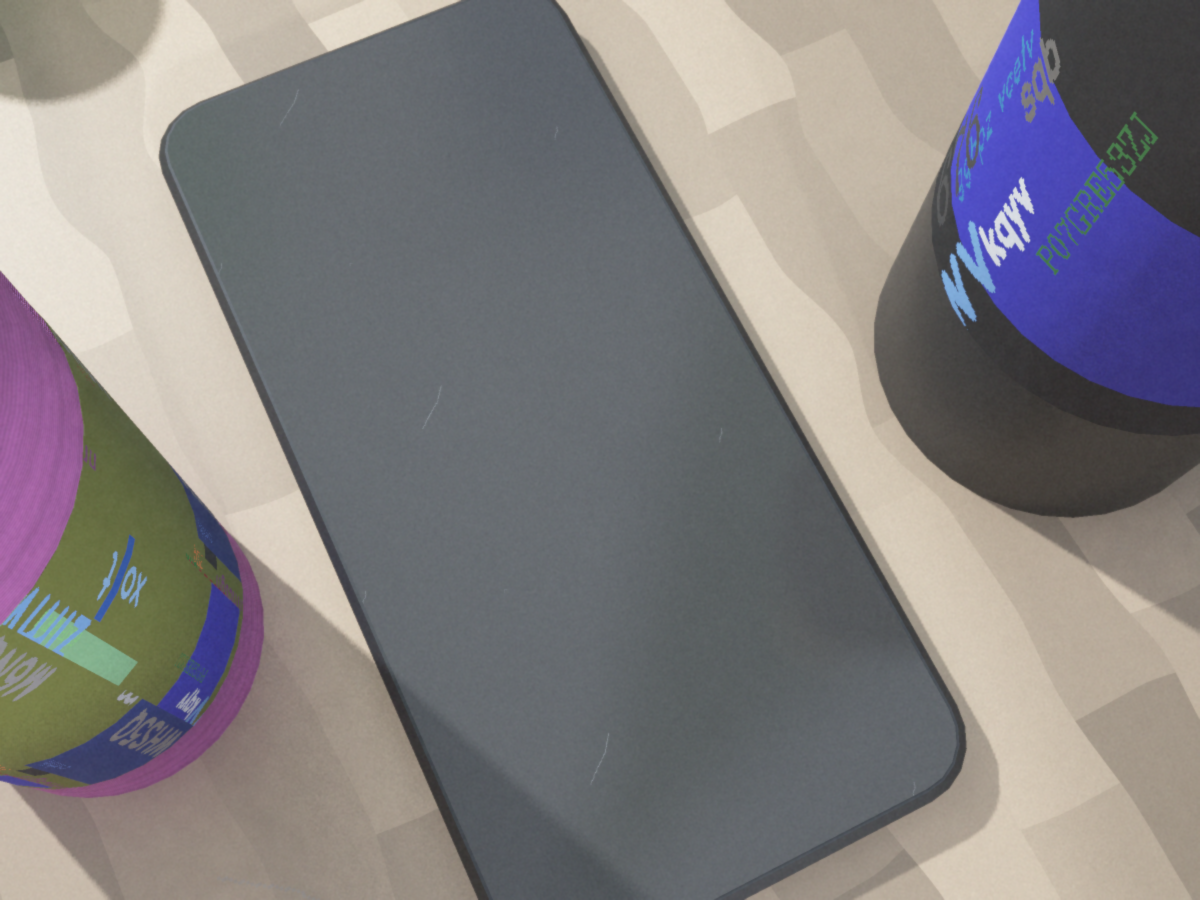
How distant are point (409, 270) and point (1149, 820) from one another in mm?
145

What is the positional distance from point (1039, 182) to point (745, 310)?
0.082 metres

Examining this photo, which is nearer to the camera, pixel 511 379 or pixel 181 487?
pixel 181 487

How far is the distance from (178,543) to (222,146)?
0.092 metres

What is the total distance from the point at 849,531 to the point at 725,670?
3.0 cm

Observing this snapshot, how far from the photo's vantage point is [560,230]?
23.1cm

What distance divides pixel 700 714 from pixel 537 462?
0.047 metres

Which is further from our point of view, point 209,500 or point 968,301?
point 209,500

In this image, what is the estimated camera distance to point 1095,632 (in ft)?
0.717

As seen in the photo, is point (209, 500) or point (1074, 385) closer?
point (1074, 385)

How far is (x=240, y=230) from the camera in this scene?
0.753 ft

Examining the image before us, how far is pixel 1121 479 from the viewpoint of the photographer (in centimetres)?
20.5

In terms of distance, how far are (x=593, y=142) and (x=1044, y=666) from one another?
11.4cm

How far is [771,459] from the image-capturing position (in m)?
0.218

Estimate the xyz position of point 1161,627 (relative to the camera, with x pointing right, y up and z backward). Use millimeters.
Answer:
(90, -28, -219)

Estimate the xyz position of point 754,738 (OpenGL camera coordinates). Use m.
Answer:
(0.023, -0.043, -0.204)

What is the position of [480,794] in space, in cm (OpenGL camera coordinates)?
(-1.7, -5.0, -20.0)

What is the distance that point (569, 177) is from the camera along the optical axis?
234 millimetres

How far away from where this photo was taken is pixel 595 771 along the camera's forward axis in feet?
0.662

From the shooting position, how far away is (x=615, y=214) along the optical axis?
232 millimetres

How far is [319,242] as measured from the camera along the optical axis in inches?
9.02
